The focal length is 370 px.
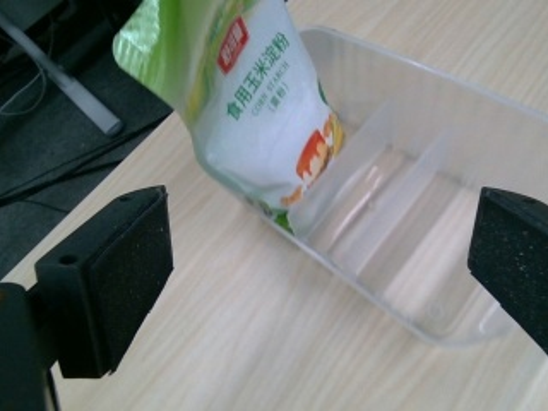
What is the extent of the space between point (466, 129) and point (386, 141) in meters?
0.078

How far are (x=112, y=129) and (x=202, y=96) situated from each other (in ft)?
4.080

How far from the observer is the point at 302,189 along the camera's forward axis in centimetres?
27.4

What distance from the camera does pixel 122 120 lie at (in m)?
1.361

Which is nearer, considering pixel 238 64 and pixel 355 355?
pixel 238 64

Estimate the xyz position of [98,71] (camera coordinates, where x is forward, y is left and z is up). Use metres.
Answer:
(1.521, 0.699, 0.538)

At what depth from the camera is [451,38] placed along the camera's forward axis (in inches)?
14.41

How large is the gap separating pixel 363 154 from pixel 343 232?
68 mm

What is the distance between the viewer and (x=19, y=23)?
128.0 cm

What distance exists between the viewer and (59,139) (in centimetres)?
140.7

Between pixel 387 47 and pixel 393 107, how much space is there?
0.125 meters

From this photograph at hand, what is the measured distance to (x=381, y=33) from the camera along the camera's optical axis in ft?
1.287

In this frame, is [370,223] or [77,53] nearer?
[370,223]

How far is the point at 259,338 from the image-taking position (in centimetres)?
29.0

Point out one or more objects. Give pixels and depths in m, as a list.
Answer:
- pouch (252, 103): 0.242 m
- bin (430, 244): 0.286 m

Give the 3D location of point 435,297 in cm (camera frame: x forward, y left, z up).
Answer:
(26.8, -12.0, -6.8)

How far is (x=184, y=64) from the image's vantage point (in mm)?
191

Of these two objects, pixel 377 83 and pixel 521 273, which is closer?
pixel 521 273
